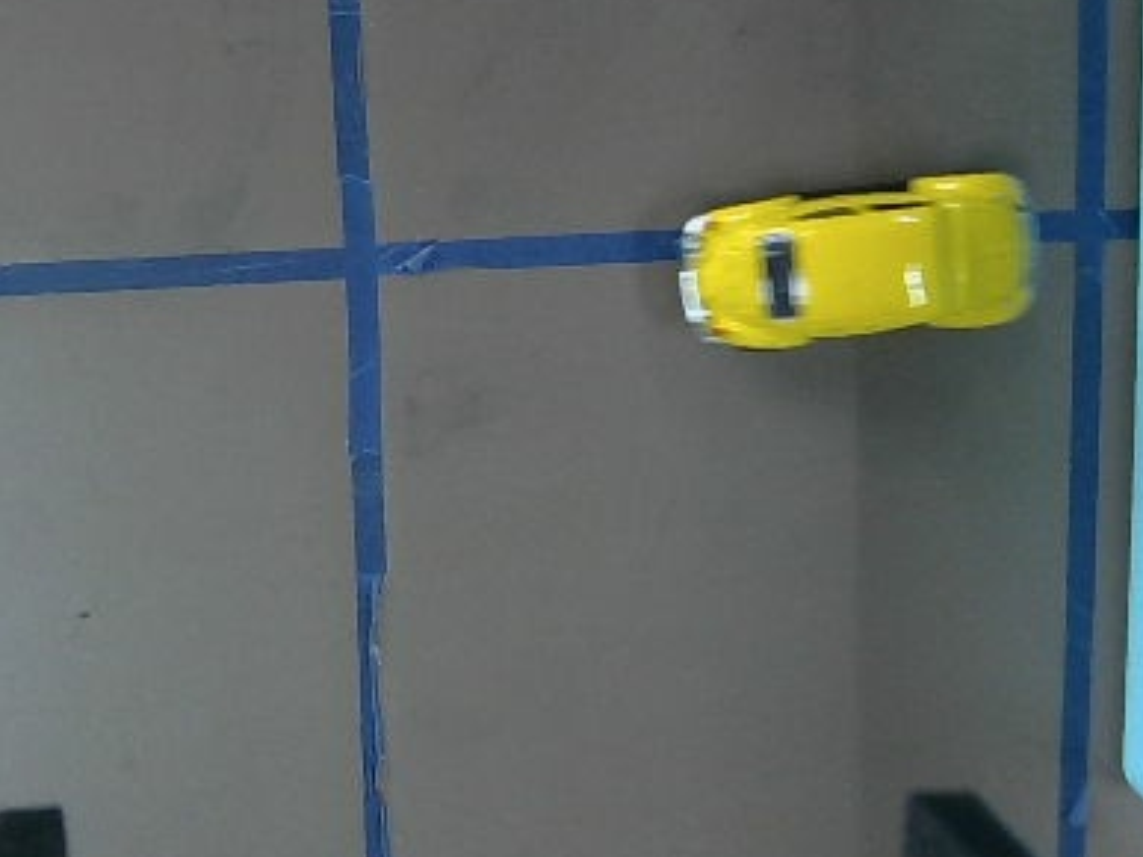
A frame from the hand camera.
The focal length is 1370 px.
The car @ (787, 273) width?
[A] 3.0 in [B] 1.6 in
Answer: B
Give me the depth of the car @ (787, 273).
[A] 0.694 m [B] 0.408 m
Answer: B
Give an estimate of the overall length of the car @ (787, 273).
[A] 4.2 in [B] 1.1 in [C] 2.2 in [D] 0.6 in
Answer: A
